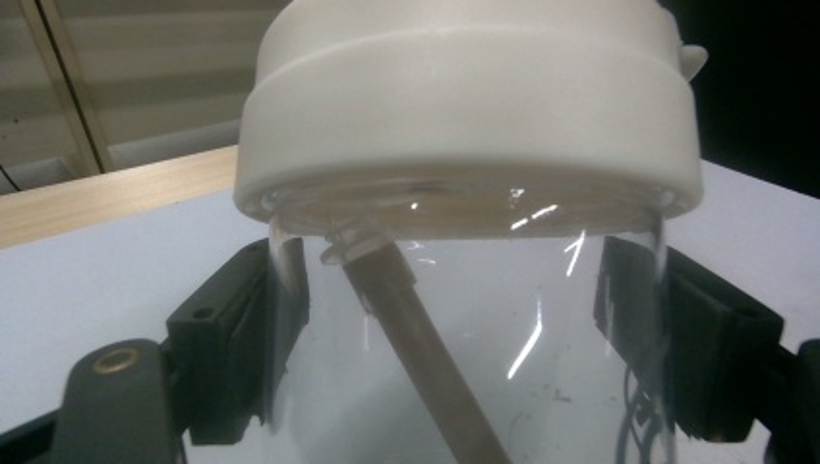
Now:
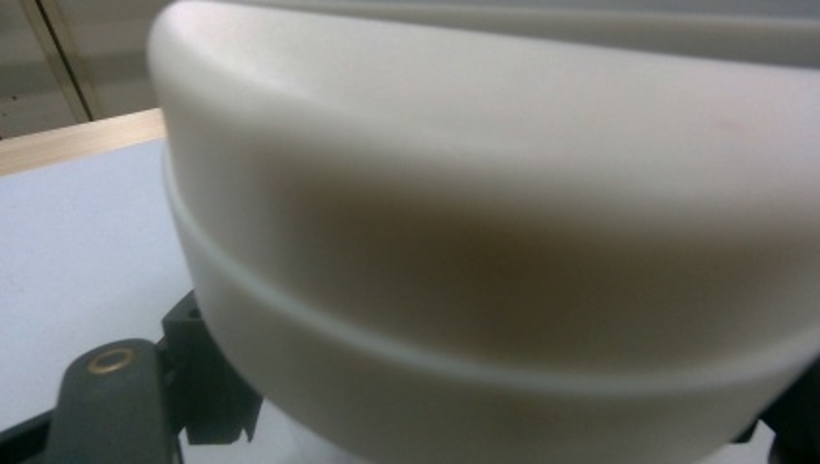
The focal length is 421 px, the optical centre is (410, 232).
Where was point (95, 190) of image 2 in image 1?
[80, 274]
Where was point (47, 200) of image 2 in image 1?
[26, 286]
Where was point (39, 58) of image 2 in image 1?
[44, 83]
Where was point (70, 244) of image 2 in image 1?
[46, 346]
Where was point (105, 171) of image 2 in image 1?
[93, 249]
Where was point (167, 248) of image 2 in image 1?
hidden
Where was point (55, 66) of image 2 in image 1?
[59, 91]
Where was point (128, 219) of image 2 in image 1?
[113, 312]
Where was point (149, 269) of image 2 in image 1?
hidden
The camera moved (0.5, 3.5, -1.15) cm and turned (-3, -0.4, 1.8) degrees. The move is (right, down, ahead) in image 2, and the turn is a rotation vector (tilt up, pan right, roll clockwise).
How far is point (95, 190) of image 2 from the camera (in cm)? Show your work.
Same point in image 1: (80, 274)
Lens distortion: small
Without the rotation = (80, 274) rotated by (3, 0.4, -1.8) degrees = (87, 262)
Shift in y = 262 - 190 = 72 px
Pixels from centre = 262 - 232 = 30 px
Depth = (focal length × move down - pixels from centre × move ahead) / shift = (421 × 3.5 - 30 × (-1.15)) / 72 = (1473.5 - (-34.5)) / 72 = 1508 / 72 = 20.9 cm
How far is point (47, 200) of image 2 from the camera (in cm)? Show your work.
Same point in image 1: (26, 286)
Lens distortion: small
Without the rotation = (26, 286) rotated by (3, 0.4, -1.8) degrees = (35, 275)
Shift in y = 275 - 200 = 75 px
Pixels from centre = 275 - 232 = 43 px
Depth = (focal length × move down - pixels from centre × move ahead) / shift = (421 × 3.5 - 43 × (-1.15)) / 75 = (1473.5 - (-49.45)) / 75 = 1522.95 / 75 = 20.3 cm
